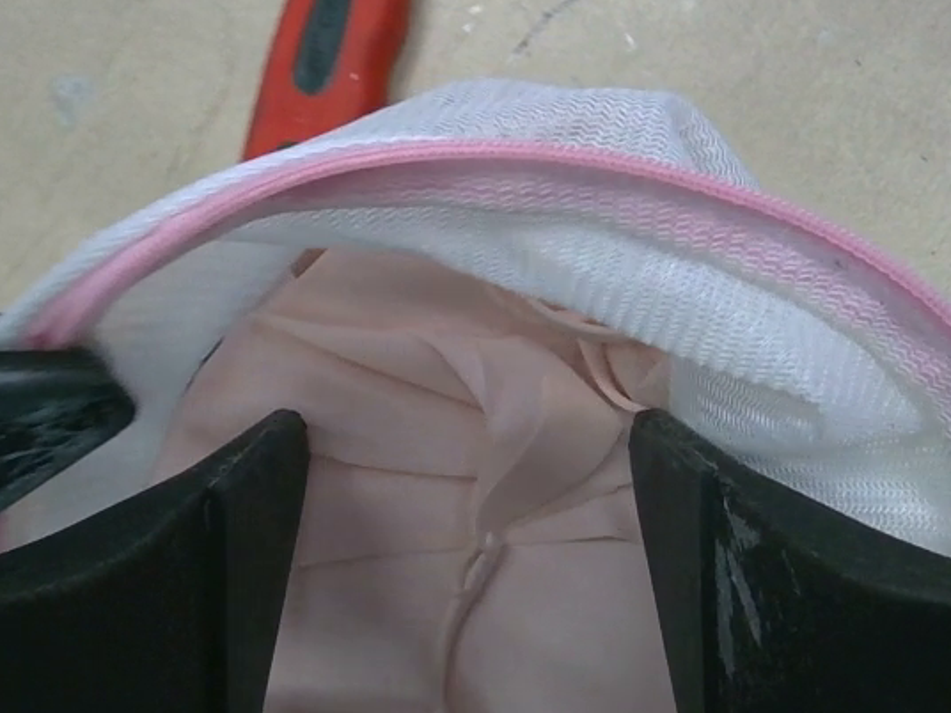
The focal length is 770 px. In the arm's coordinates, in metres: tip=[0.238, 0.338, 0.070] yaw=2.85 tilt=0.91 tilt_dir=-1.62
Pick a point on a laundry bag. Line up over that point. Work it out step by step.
Laundry bag: pixel (506, 270)
Going straight down, the gripper lands at: (467, 424)
Offset right in the picture ≈ 0.017 m
Offset up in the picture ≈ 0.026 m
Picture right, in the arm's axes = (cos(yaw), sin(yaw)) = (cos(2.85), sin(2.85)) = (-0.958, 0.287)
Picture up, in the arm's axes = (-sin(yaw), cos(yaw)) = (-0.287, -0.958)
Move = offset right × picture right + offset up × picture up = 0.017 × (-0.958, 0.287) + 0.026 × (-0.287, -0.958) = (-0.024, -0.020) m
Goal = tip + move = (0.238, 0.338) + (-0.024, -0.020) = (0.214, 0.318) m
Distance to move = √((-0.024)² + (-0.020)²) = 0.031 m
Lined up before the move (within 0.02 m)? 0.031 ≥ 0.02, so no
